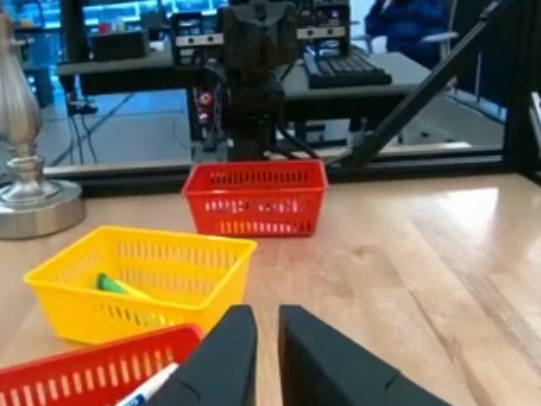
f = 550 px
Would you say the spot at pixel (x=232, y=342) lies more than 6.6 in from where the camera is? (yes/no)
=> no
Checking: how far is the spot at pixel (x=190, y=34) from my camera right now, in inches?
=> Close to 22.3 in.
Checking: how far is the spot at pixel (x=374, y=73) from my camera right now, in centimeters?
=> Somewhere near 109.9 cm.
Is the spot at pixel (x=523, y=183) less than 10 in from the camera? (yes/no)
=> no
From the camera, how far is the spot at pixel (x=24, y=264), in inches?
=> Approximately 21.9 in.
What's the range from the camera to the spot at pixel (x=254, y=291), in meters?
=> Around 0.495 m.
